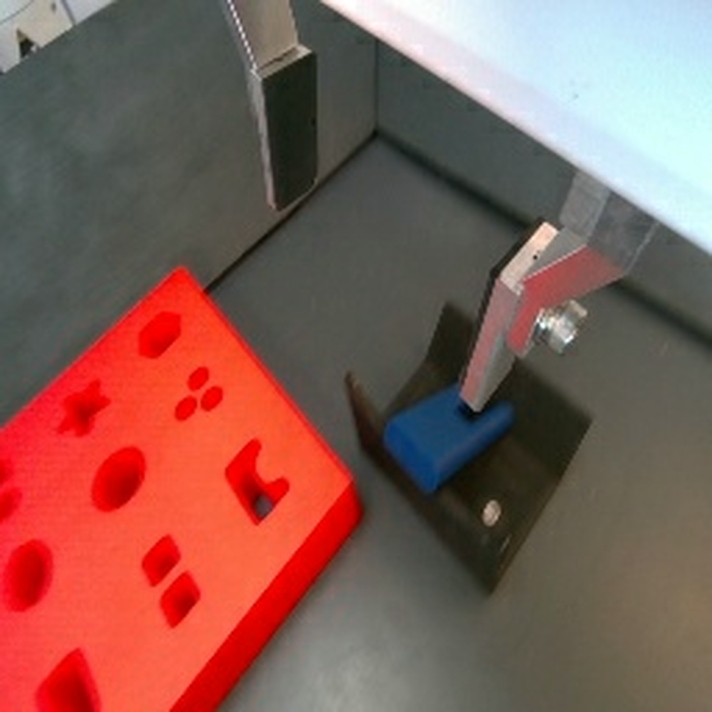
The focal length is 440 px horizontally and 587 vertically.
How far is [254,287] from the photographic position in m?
0.43

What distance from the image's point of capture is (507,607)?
0.896 feet

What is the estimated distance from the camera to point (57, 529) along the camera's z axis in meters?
0.29

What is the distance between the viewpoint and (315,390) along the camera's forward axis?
36.9 cm

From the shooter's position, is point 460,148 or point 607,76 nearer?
point 607,76

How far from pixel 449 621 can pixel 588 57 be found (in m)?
0.27

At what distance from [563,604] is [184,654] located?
228 millimetres

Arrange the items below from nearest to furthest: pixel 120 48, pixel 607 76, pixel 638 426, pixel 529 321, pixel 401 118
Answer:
pixel 607 76, pixel 529 321, pixel 638 426, pixel 120 48, pixel 401 118

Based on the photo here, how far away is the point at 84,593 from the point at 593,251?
308mm

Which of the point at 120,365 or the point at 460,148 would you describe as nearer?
the point at 120,365

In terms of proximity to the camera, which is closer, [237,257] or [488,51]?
[488,51]

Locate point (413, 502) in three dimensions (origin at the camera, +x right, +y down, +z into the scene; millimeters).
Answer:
(45, 75, 302)

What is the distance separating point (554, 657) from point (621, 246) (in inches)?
9.42

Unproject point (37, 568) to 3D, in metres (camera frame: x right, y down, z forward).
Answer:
(-0.217, 0.110, 0.301)

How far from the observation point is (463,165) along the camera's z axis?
438 millimetres

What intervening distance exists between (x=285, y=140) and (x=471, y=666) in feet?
0.81

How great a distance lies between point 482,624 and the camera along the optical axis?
10.68 inches

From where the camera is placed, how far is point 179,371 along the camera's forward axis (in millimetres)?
337

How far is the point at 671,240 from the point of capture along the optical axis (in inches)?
13.15

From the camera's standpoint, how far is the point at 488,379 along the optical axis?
11.9 centimetres

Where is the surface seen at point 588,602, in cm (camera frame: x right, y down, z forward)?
(14.9, 11.3, 26.7)

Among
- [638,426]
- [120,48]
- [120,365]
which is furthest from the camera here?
[120,48]

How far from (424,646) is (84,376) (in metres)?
0.30
